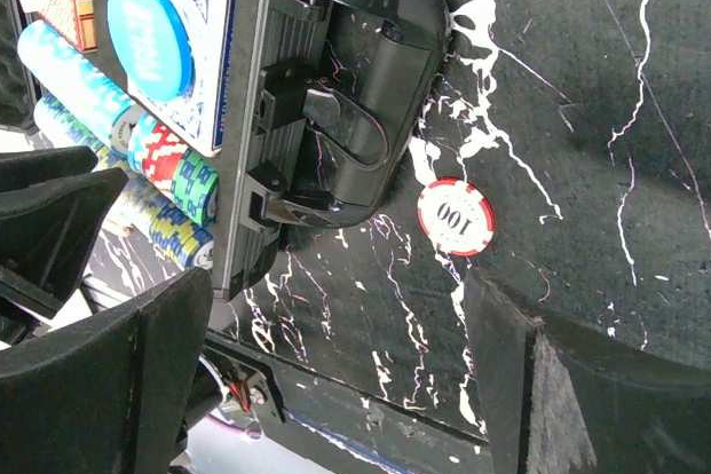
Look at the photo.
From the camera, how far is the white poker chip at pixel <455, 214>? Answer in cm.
23.6
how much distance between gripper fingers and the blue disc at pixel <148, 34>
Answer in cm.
13.4
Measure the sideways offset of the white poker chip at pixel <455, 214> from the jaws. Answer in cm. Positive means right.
5.4
